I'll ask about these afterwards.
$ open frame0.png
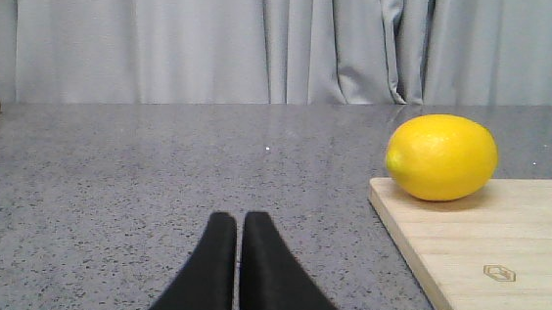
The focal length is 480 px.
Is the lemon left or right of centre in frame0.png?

right

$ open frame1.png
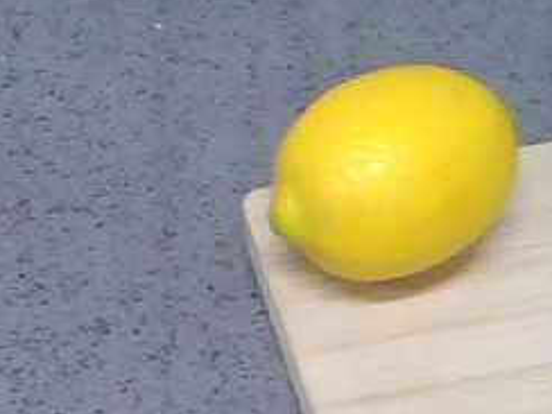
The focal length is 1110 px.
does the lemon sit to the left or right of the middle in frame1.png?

right

